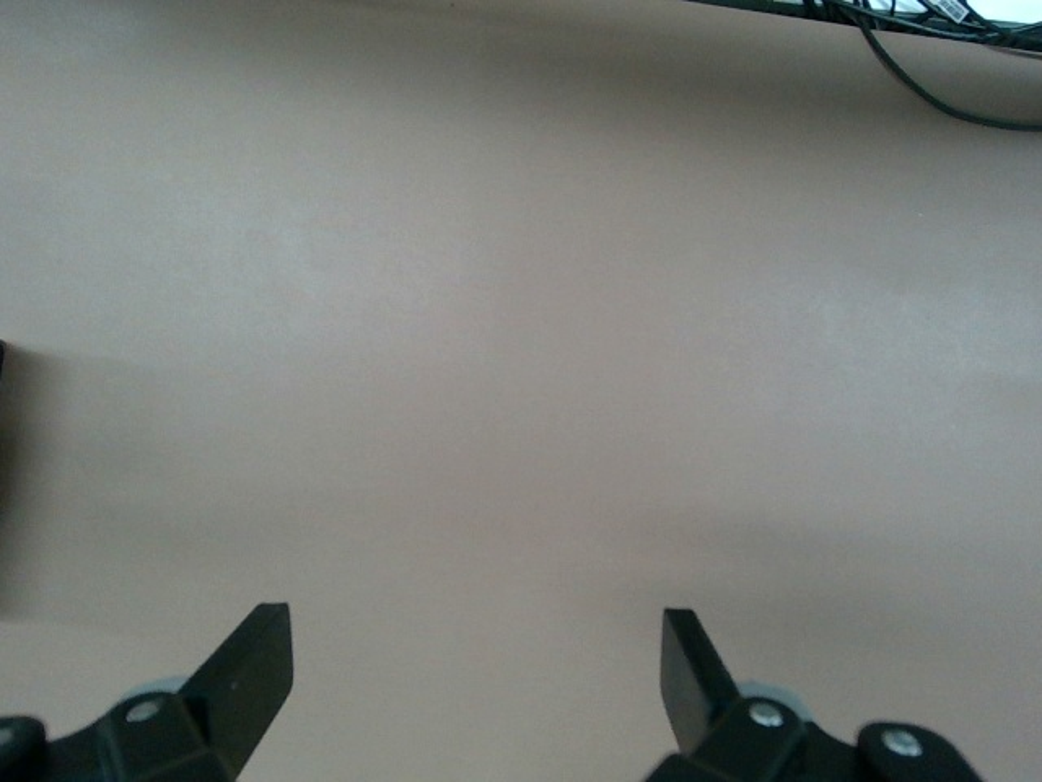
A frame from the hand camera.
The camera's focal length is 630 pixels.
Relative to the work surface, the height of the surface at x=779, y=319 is 0.0 centimeters.
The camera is 57.0 centimeters above the work surface.
